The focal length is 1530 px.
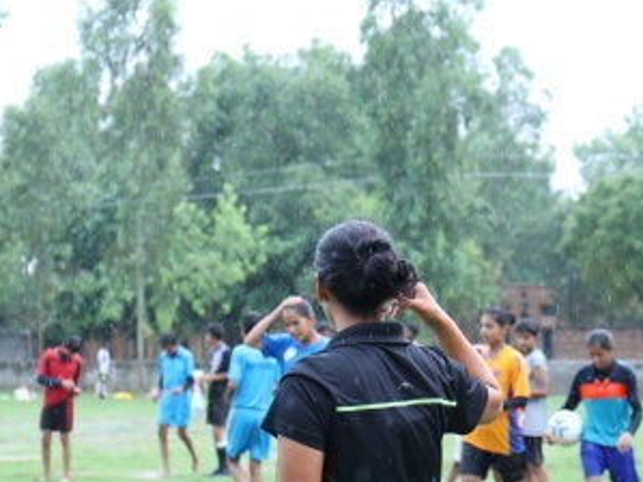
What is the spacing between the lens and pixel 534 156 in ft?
250

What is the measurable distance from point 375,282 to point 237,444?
35.8 feet

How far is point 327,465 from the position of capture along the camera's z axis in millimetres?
3685

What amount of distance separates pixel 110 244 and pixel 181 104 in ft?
20.5

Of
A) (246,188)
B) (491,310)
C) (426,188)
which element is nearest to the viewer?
(491,310)

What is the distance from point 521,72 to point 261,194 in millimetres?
22084

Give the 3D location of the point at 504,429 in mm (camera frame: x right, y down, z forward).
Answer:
(1398, 1438, 11589)

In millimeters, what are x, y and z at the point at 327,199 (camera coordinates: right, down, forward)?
(250, -1584, 58114)

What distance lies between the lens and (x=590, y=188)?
61.8 meters

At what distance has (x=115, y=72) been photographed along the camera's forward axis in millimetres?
51216

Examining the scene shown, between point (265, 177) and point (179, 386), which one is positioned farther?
point (265, 177)

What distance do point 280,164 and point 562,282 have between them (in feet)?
60.4

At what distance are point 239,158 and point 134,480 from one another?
43689mm

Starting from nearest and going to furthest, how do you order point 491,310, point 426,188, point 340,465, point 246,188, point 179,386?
point 340,465 → point 491,310 → point 179,386 → point 426,188 → point 246,188

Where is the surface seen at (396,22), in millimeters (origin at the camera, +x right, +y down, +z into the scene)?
(2513, -7249, 51228)

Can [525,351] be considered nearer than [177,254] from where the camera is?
Yes

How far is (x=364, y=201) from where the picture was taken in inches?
2157

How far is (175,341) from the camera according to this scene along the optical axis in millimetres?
19186

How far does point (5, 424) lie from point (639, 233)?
34.2 m

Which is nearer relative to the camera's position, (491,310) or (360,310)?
(360,310)

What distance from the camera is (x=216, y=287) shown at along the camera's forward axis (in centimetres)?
5421

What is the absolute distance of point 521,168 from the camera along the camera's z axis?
75608 millimetres

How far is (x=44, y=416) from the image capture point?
18211mm
